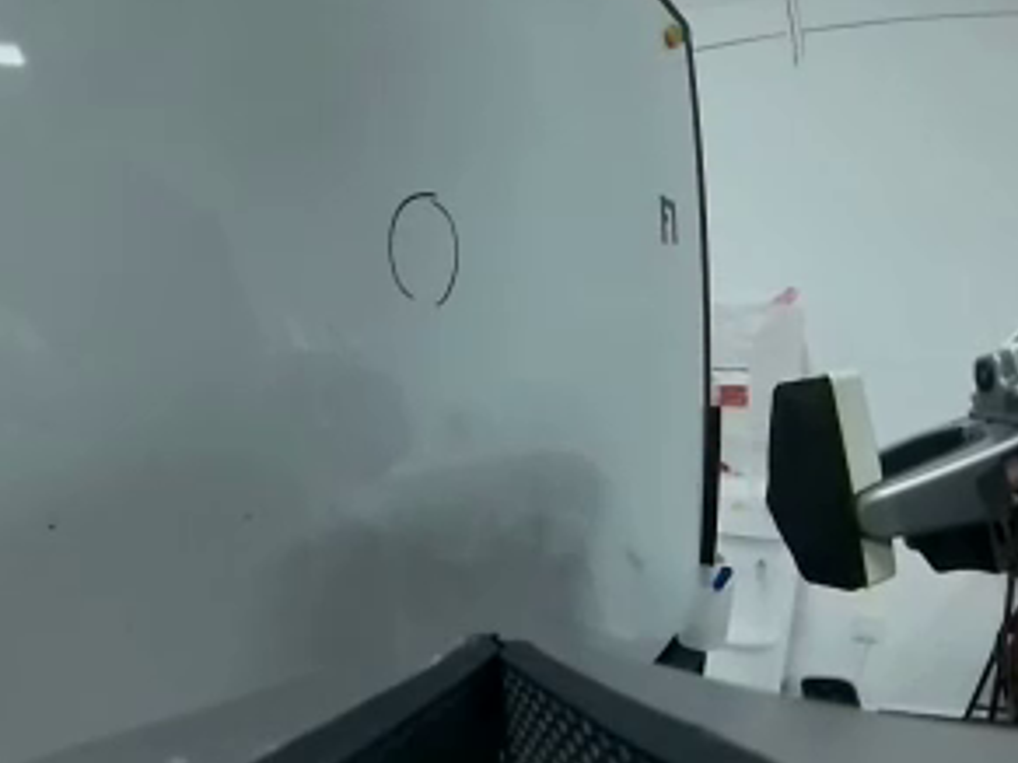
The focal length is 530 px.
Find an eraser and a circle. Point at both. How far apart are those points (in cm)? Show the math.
Eraser: pixel (823, 484), depth ~ 23.9 cm
Circle: pixel (421, 243), depth ~ 30.5 cm
Offset across the image ~ 24.9 cm
Depth offset = 30.5 - 23.9 = 6.6 cm
Total distance = sqrt(offset across the image**2 + depth offset**2) = sqrt(24.9**2 + 6.6**2) = 25.8 cm
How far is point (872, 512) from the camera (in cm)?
21.7
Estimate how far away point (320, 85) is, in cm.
24.5
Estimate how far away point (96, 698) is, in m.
0.169
